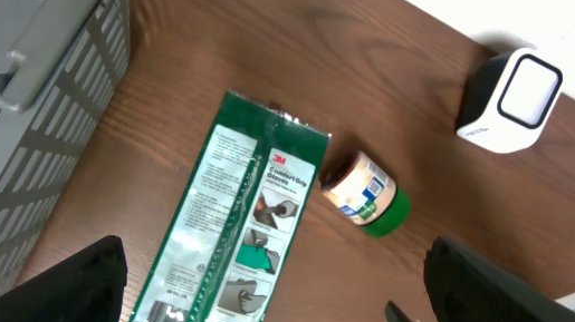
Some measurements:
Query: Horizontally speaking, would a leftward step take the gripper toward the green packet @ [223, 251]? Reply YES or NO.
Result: YES
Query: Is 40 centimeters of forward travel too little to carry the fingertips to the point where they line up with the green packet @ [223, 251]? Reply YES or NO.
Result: NO
